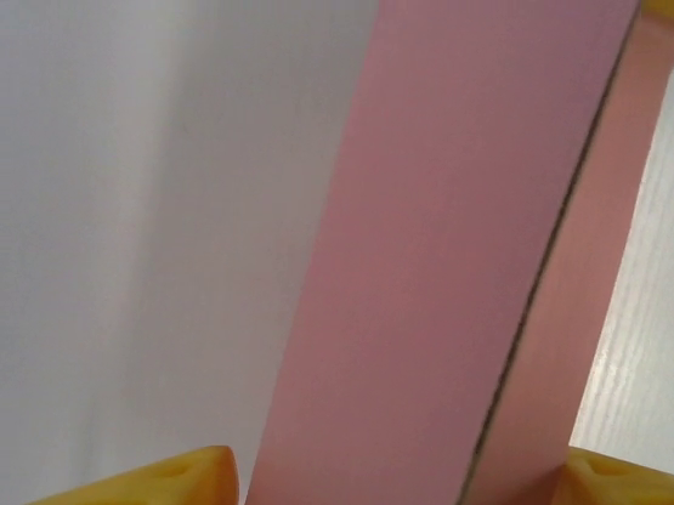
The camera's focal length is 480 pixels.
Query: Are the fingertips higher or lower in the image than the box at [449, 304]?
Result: In the image, the fingertips appear lower than the box at [449, 304].
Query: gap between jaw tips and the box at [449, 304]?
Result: 42 mm away.
